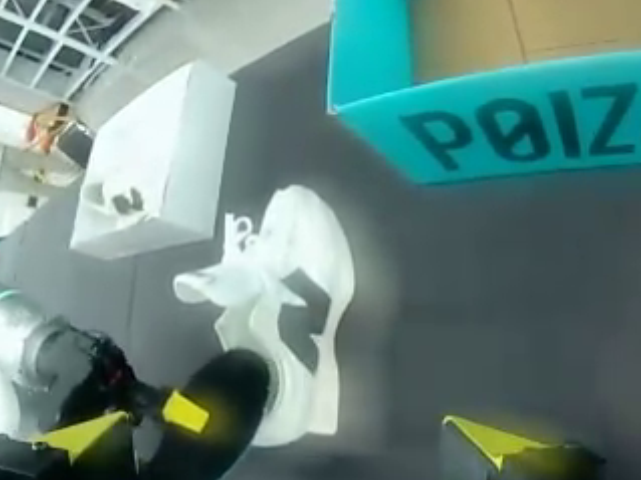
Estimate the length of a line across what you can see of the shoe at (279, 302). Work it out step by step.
True size ≈ 24.1 cm
Edge pixels: (237, 217), (336, 416)
Apparent size = √((336 - 237)² + (416 - 217)²) = 222 px
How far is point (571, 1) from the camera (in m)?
0.326
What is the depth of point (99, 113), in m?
3.575
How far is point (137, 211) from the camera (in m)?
0.753
